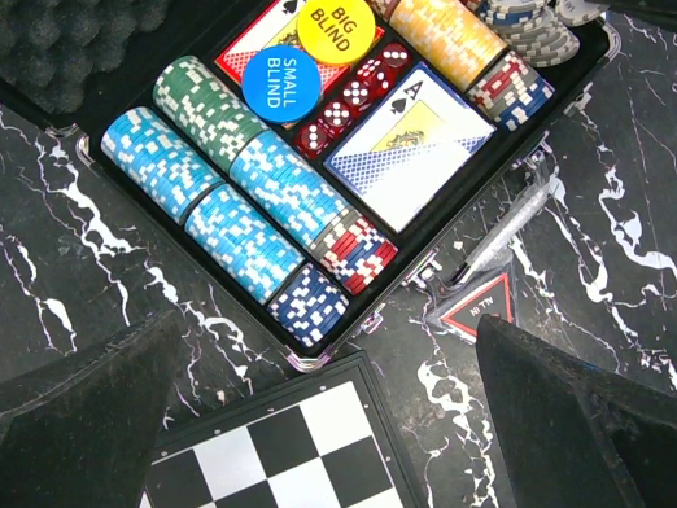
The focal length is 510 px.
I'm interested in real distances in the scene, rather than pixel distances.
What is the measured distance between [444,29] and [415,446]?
0.268m

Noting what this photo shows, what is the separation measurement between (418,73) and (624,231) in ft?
0.596

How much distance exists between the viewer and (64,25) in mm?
262

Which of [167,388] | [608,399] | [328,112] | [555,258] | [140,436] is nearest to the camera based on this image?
[608,399]

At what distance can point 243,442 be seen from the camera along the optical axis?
312 millimetres

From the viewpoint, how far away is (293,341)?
0.306m

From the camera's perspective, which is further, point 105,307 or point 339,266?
point 105,307

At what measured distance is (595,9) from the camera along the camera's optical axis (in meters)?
0.259

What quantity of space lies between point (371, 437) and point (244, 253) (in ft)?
0.455

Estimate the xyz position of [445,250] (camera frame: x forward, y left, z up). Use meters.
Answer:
(0.349, -0.073, 0.002)

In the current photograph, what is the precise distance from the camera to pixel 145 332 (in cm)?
12.3

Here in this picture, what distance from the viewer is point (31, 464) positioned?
7.6 centimetres

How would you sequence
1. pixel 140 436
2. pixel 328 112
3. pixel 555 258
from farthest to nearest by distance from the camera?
pixel 555 258 > pixel 328 112 > pixel 140 436

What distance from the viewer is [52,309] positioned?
1.105 feet

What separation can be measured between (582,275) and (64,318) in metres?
0.355

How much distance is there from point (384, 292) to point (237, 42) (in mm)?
186

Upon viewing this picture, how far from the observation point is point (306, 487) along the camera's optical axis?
311 mm

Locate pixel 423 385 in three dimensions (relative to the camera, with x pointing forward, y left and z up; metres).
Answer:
(0.340, -0.057, -0.089)

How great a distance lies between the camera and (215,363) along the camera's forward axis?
337 mm

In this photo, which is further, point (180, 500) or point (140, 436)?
point (180, 500)

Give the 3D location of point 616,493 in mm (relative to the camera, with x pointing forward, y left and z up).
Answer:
(76, -42, -36)

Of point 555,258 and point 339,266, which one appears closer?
point 339,266

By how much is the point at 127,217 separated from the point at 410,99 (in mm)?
204
